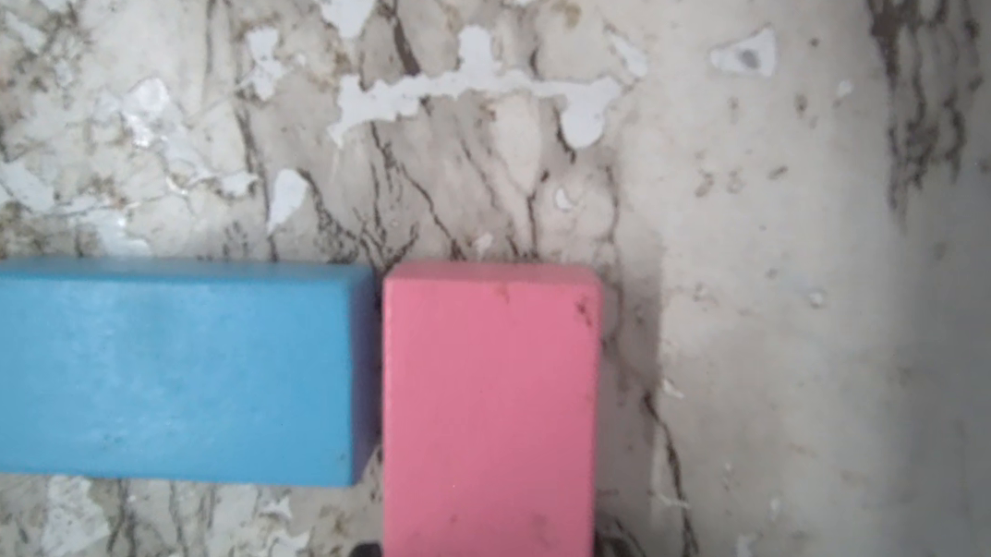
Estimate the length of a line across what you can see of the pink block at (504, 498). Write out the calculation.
Real size ≈ 2.8 cm
Opposite edges: (384, 496), (593, 501)
Size in pixels = sqrt((593 - 384)^2 + (501 - 496)^2) = 209 px
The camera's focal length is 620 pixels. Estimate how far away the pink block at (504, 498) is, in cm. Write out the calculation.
Distance = focal length * real size / size in pixels = 620 * 2.8 / 209 = 8.3 cm
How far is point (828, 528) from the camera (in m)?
0.10
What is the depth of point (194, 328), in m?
0.09
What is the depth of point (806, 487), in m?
0.10
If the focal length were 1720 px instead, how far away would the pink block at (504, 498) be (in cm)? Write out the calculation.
Distance = focal length * real size / size in pixels = 1720 * 2.8 / 209 = 23.0 cm
